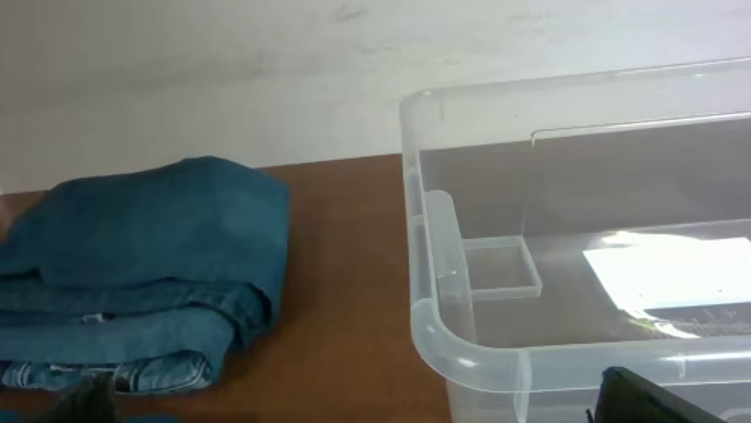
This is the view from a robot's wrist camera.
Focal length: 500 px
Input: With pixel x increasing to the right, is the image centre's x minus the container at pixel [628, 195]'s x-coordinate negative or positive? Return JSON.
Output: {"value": "negative"}
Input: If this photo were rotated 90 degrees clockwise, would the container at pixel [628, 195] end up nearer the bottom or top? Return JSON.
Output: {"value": "bottom"}
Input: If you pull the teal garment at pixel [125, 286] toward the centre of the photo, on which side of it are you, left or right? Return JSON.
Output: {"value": "right"}
